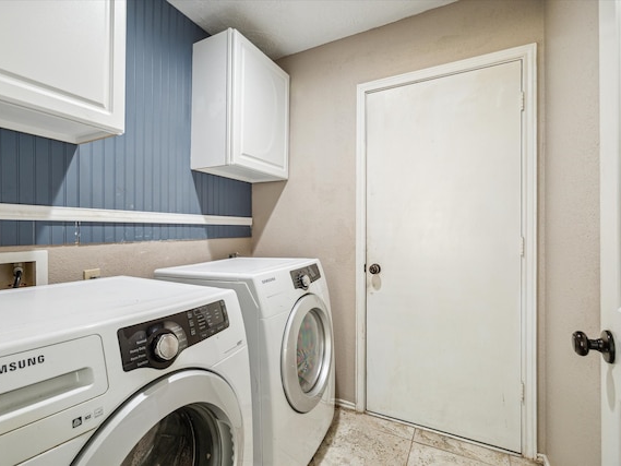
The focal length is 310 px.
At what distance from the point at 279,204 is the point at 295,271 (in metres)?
0.88

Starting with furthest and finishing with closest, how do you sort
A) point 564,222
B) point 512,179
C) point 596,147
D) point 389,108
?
1. point 389,108
2. point 512,179
3. point 564,222
4. point 596,147

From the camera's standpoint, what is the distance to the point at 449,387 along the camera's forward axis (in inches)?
71.8

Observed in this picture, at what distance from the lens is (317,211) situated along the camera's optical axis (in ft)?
7.14

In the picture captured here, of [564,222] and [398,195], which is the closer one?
[564,222]

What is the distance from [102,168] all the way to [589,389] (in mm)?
2130

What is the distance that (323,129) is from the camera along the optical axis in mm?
2156

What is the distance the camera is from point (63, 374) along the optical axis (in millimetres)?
563

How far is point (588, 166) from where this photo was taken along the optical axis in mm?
1113

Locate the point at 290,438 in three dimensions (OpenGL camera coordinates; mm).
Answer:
(-88, -897, -1349)

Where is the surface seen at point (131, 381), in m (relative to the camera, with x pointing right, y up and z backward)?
(-0.38, -0.32, -0.65)

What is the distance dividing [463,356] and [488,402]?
258mm

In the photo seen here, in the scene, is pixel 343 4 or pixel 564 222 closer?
pixel 564 222

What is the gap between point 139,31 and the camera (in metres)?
1.53

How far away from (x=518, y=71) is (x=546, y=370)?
1.53 m

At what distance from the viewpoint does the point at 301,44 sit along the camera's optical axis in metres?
2.13

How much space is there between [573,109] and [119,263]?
2.05 metres

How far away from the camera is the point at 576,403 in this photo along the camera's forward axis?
1.24 meters

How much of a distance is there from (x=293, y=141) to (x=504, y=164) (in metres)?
1.33

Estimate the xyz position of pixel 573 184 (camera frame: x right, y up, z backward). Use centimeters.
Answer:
(102, 19, -125)

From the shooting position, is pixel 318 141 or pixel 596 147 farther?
pixel 318 141

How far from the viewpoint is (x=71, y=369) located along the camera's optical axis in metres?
0.57

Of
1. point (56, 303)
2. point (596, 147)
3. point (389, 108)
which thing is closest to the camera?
point (56, 303)
